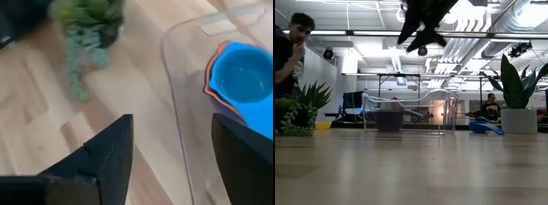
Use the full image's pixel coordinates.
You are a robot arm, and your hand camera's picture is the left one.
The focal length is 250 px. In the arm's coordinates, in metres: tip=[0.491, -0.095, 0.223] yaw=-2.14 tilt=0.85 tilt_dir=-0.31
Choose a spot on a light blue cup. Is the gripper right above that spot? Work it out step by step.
Light blue cup: at (247, 77)
Spot straight below the gripper: (211, 175)
Gap right in the image ≈ 0.056 m
Gap up in the image ≈ 0.112 m
Image right, in the arm's axes = (cos(yaw), sin(yaw)) = (cos(-2.14), sin(-2.14)) = (-0.539, -0.842)
Image up, in the arm's axes = (-sin(yaw), cos(yaw)) = (0.842, -0.539)
Move = gap right · image right + gap up · image up = 0.056 · (-0.539, -0.842) + 0.112 · (0.842, -0.539) = (0.064, -0.108) m
Goal = tip + move = (0.491, -0.095) + (0.064, -0.108) = (0.555, -0.203) m
Distance to move = √(0.064² + (-0.108)²) = 0.126 m
Lined up (within 0.02 m)? 0.126 ≥ 0.02, so no
